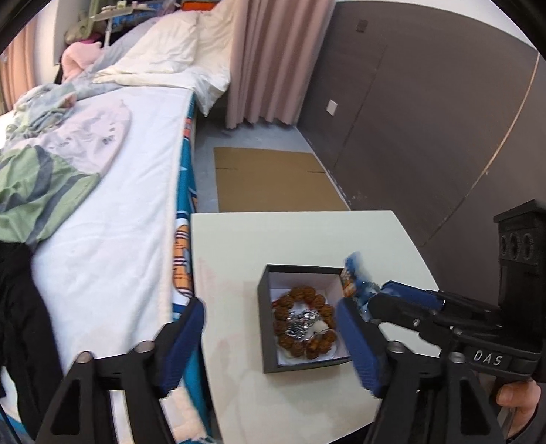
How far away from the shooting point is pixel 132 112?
0.593 m

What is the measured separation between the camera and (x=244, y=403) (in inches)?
7.35

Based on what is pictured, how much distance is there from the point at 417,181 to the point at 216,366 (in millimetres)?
918

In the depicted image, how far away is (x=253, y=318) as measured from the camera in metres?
0.264

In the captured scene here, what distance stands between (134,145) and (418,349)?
71.9 centimetres

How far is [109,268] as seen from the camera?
250 mm

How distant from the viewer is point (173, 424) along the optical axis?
0.147m

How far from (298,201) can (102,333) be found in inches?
41.40

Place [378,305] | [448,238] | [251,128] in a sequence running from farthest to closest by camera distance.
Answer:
[251,128] → [448,238] → [378,305]

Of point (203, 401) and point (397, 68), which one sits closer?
point (203, 401)

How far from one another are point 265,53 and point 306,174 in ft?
2.882

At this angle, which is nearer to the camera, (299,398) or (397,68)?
(299,398)

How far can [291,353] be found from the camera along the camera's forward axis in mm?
234

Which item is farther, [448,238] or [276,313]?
[448,238]

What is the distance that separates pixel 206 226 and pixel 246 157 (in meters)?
1.074

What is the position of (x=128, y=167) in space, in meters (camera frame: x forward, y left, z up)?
(0.399, 0.301, 0.120)

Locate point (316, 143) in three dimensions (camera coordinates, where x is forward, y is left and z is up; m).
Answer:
(1.533, -0.311, 0.564)

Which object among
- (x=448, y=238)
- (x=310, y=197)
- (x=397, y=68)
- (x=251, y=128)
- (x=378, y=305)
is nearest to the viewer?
(x=378, y=305)

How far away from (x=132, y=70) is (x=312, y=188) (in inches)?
47.17

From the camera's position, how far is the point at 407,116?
2.566 ft

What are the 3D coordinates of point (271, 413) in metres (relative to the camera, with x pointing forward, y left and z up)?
(0.184, 0.001, -0.208)

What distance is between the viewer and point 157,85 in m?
0.815

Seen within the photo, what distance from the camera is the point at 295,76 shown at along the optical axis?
1.409 m
